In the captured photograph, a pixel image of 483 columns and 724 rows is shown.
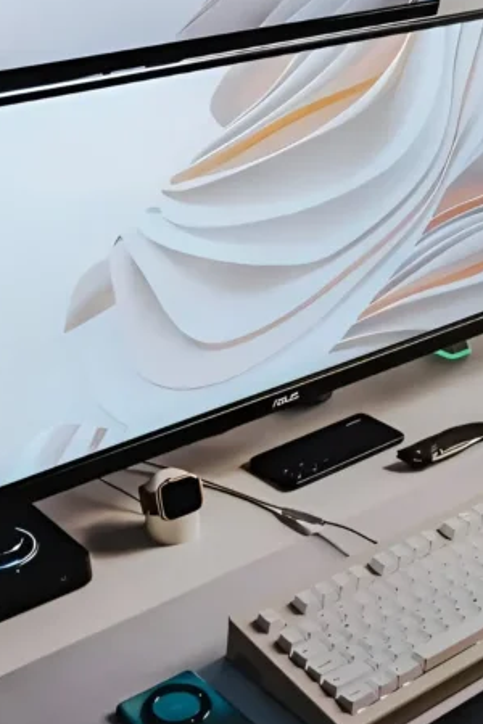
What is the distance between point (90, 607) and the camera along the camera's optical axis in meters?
1.13

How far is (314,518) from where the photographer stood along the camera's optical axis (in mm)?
1251

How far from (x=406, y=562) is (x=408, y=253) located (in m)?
0.40

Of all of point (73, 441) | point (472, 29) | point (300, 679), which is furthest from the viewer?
point (472, 29)

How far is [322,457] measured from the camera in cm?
135

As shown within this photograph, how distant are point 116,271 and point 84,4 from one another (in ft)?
0.83

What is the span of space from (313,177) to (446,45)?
220mm

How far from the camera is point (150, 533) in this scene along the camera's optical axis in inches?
48.5

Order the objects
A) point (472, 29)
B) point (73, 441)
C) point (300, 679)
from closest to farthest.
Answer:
point (300, 679), point (73, 441), point (472, 29)

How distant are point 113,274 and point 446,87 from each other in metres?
0.44

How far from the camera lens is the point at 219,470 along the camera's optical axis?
1341 millimetres

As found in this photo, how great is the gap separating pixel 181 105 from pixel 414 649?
52 centimetres

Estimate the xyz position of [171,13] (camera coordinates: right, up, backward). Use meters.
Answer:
(-0.07, 0.34, -1.30)

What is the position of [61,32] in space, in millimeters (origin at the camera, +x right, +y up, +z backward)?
(-163, 298, -1223)

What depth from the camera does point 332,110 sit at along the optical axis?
1302mm

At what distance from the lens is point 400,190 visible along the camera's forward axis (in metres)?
1.37

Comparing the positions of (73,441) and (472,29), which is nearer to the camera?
(73,441)

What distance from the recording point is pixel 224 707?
0.99 m

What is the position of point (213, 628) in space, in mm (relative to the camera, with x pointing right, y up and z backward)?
(-23, -219, -1095)

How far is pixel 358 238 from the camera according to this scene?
1351 millimetres

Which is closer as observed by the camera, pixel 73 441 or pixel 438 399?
pixel 73 441

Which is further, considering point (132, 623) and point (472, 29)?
point (472, 29)

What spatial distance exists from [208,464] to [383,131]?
38 cm
